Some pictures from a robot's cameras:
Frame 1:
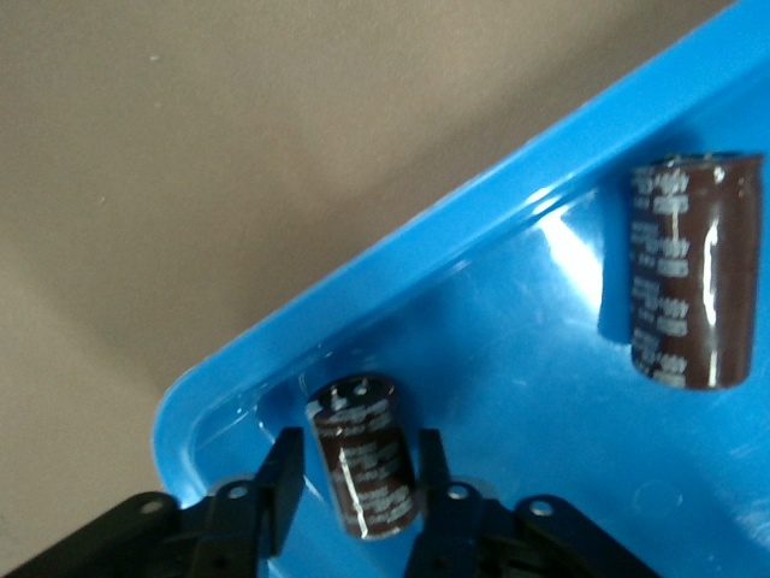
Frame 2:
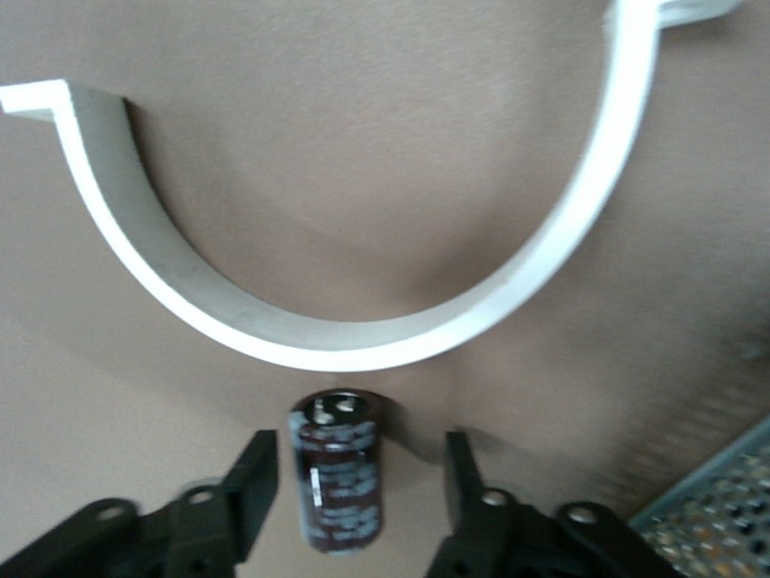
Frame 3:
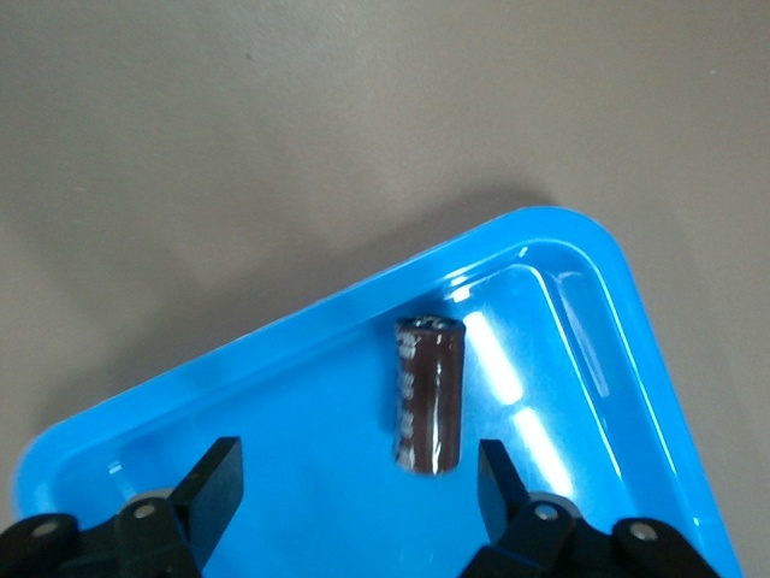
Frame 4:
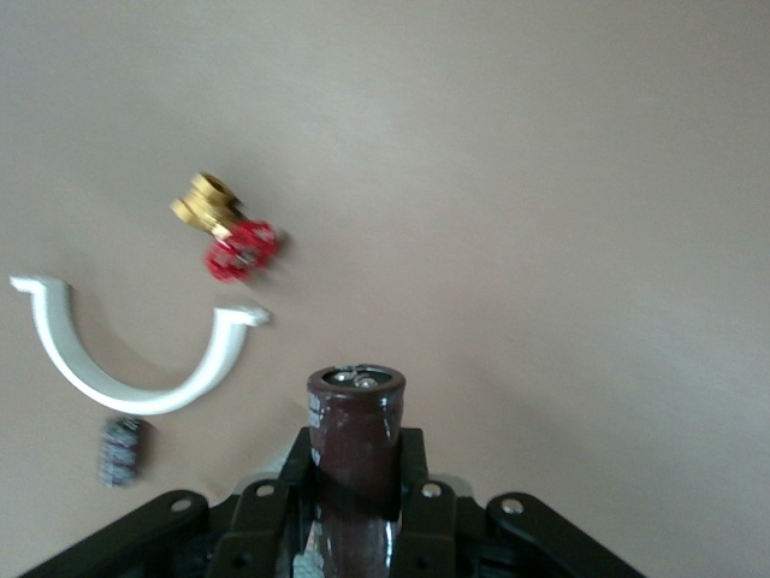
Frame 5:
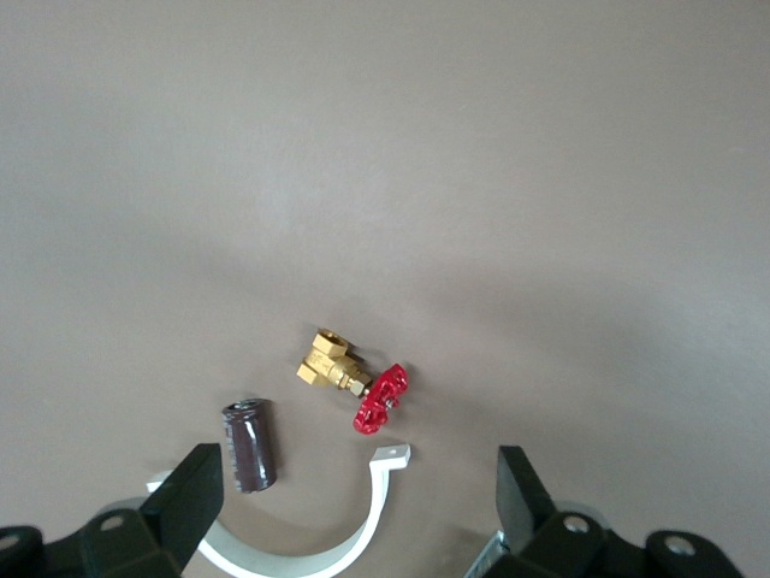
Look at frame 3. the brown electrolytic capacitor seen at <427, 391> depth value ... 18.6 cm
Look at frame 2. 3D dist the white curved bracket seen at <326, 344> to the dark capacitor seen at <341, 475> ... 4.2 cm
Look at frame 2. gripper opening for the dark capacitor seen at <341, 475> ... 2.7 cm
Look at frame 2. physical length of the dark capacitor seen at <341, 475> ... 5.3 cm
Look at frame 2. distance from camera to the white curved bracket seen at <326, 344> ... 14.1 cm
